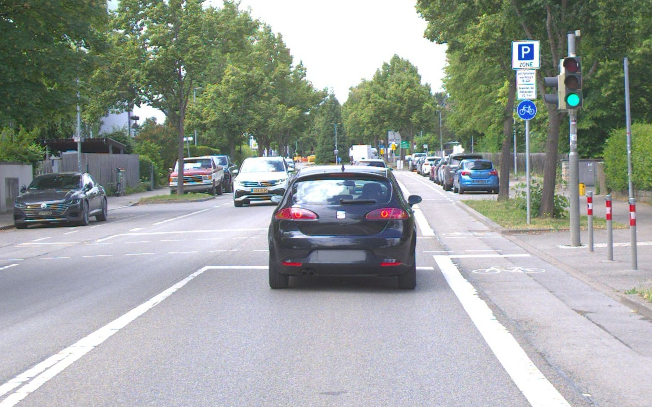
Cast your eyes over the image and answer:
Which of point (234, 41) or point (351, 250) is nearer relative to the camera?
point (351, 250)

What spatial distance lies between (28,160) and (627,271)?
1324 inches

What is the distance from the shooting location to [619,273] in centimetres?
1971

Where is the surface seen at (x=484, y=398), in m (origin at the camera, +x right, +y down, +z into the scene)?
(1.02, 1.25, 9.64)

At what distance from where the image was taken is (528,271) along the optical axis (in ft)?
67.6

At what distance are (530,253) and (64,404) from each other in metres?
15.8

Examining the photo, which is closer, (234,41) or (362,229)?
(362,229)

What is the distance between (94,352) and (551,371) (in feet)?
12.1

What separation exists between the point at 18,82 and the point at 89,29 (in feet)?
8.86

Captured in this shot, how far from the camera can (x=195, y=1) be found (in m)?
61.9

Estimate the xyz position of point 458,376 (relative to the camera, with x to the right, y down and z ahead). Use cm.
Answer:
(95, 123, 1066)

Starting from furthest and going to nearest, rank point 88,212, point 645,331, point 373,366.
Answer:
point 88,212 → point 645,331 → point 373,366

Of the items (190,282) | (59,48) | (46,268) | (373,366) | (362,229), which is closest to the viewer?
(373,366)

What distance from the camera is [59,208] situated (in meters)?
38.3

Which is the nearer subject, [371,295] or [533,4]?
[371,295]

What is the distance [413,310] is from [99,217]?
80.9ft

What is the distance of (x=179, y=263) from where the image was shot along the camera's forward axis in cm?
2265

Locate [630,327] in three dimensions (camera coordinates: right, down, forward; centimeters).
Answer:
(278, 113, 1361)

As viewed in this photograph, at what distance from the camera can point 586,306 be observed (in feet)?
51.5

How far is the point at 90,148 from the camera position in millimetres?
71851

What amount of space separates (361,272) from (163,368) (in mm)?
5575

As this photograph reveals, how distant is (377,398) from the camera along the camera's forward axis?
9644mm

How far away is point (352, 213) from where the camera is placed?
16.5 metres
